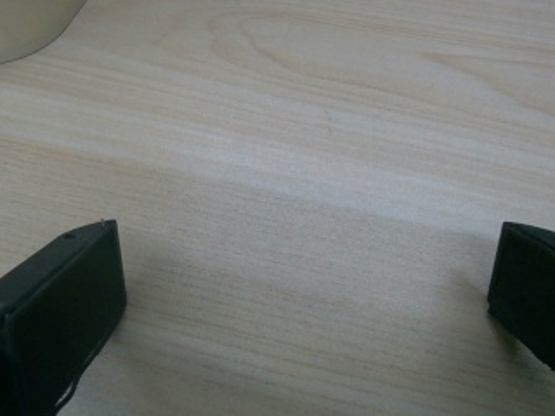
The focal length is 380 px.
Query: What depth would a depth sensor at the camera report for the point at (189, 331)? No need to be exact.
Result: 11cm.
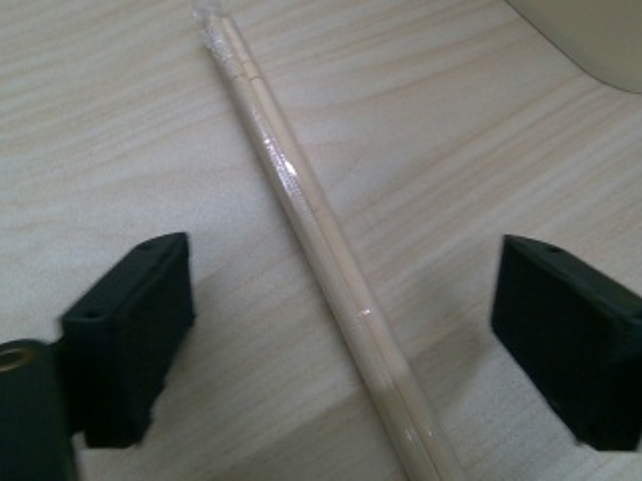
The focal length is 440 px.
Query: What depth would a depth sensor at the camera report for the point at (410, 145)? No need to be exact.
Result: 13cm.
